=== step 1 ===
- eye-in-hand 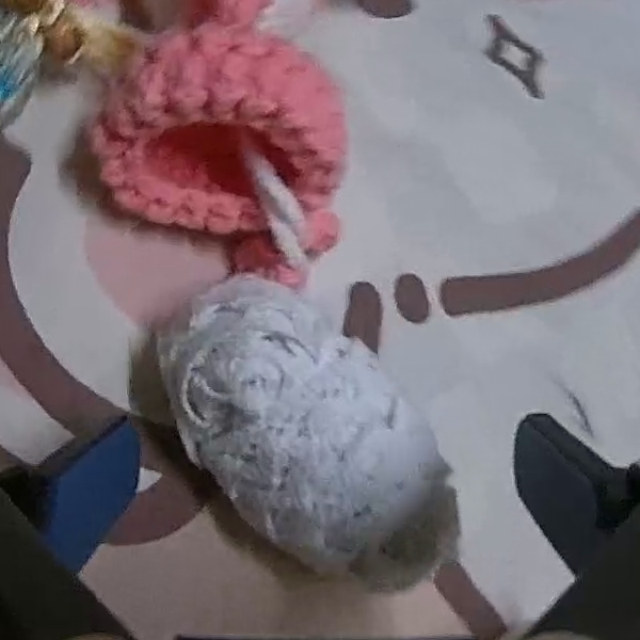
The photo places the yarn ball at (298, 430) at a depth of 0.157 m.
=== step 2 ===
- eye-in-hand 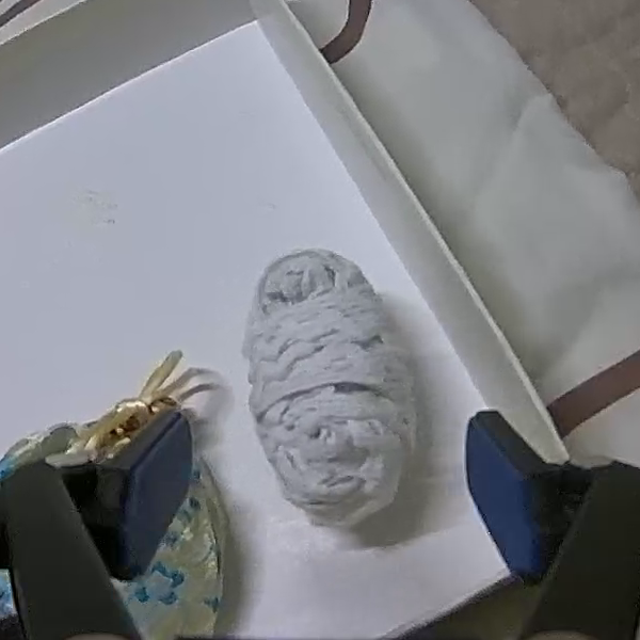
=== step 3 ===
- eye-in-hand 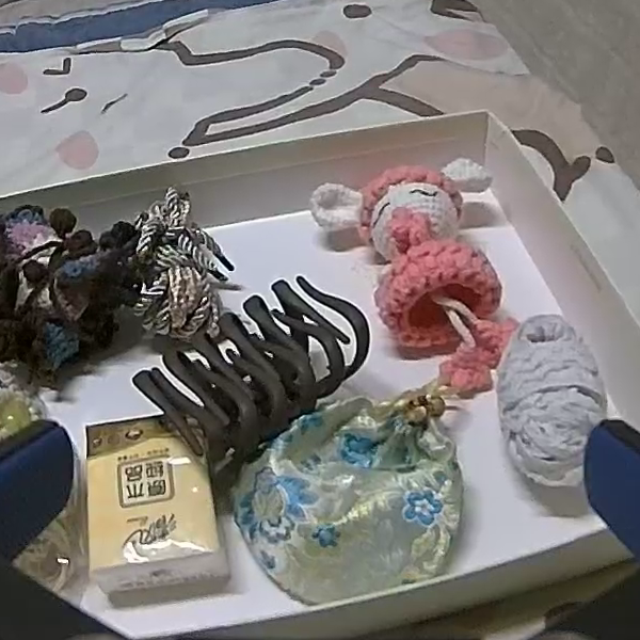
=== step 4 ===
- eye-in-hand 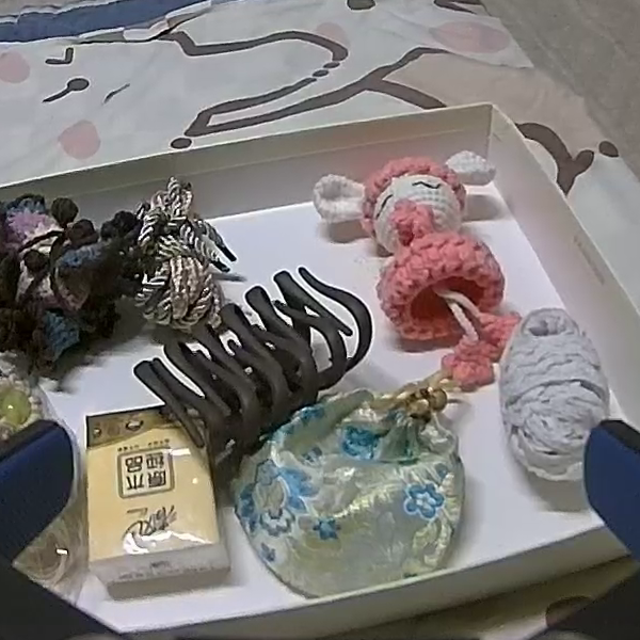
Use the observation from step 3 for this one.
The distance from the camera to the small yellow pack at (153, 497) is 0.301 m.
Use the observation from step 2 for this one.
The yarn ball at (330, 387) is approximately 0.048 m in width.
